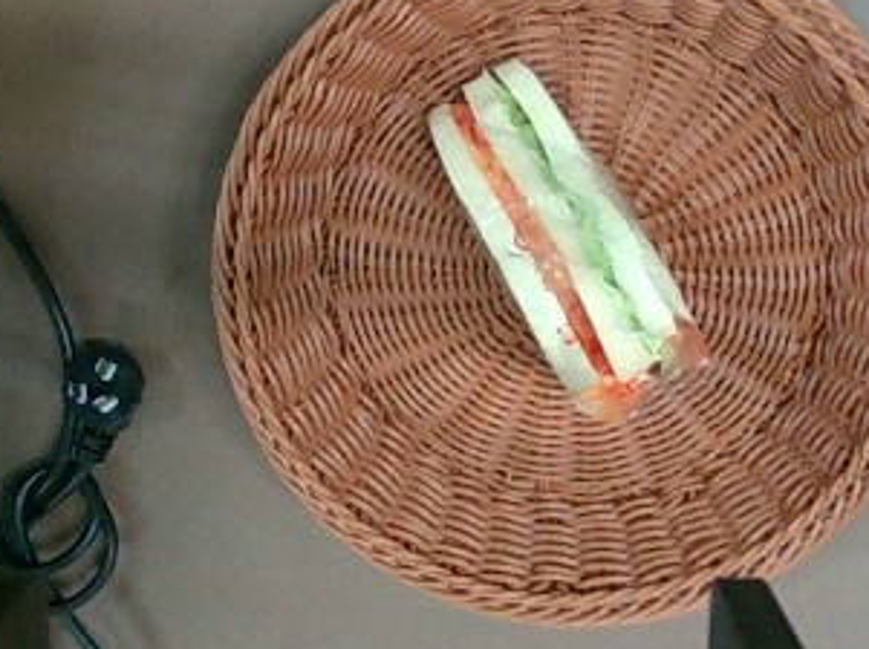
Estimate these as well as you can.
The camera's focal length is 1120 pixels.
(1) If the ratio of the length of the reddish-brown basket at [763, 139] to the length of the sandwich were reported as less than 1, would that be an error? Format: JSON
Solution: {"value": "yes"}
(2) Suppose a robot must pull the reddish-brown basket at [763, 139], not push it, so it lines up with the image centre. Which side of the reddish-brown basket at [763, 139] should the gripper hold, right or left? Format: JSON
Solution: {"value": "left"}
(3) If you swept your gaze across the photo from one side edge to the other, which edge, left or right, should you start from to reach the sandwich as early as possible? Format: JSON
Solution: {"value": "right"}
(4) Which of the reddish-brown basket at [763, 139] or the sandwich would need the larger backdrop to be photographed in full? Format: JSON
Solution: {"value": "the reddish-brown basket"}
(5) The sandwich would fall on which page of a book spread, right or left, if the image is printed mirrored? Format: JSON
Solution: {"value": "left"}
